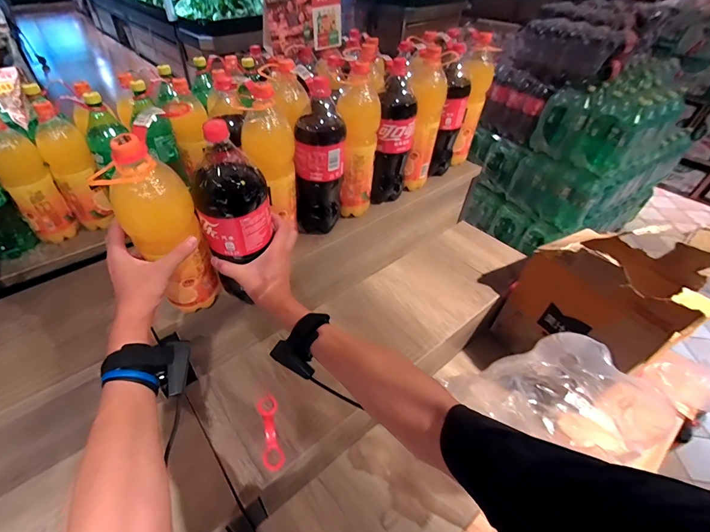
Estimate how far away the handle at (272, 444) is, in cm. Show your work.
Edges: (267, 395), (275, 472)
Actual size ≈ 15.1 cm
Apparent size = √((275 − 267)² + (472 − 395)²) = 77 px
Focal length ≈ 340 px
Distance from the camera = focal length × actual size ÷ apparent size = 340 × 15.1 ÷ 77 = 66.7 cm
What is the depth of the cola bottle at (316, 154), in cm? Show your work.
Edges: (319, 76), (319, 234)
Actual size ≈ 33.6 cm
Apparent size = 234 − 76 = 158 px
Distance from the camera = focal length × actual size ÷ apparent size = 340 × 33.6 ÷ 158 = 72.3 cm
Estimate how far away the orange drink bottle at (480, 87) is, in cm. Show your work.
Edges: (486, 31), (456, 165)
Actual size ≈ 38.0 cm
Apparent size = √((486 − 456)² + (165 − 31)²) = 137 px
Distance from the camera = focal length × actual size ÷ apparent size = 340 × 38.0 ÷ 137 = 94.3 cm
